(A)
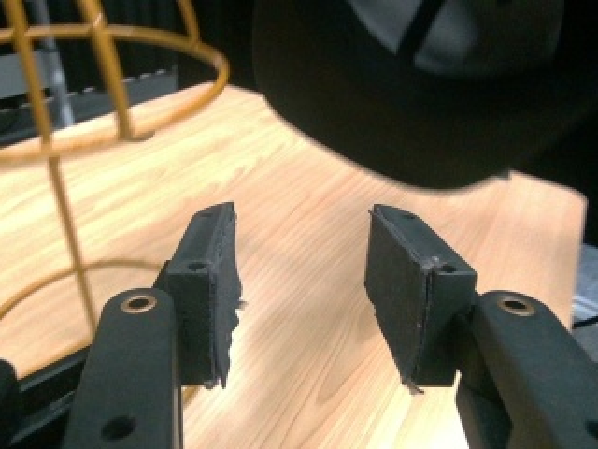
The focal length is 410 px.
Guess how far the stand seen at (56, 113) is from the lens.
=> ~67.2 in
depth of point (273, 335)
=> ~11.4 in
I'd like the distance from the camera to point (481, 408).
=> ~2.7 in
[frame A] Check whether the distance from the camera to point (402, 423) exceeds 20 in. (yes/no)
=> No
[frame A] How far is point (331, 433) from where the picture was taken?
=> ~9.4 in
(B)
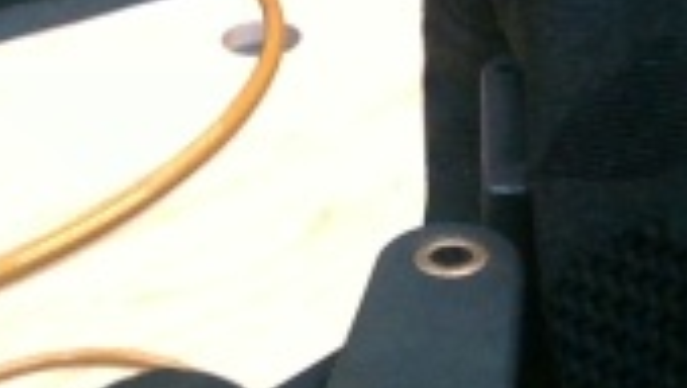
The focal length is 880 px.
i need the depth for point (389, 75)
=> ~20.7 in
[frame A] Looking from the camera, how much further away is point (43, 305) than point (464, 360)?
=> ~8.3 in
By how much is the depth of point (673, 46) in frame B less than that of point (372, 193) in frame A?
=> 15.8 in
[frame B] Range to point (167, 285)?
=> ~15.5 in
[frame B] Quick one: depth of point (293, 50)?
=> ~21.7 in
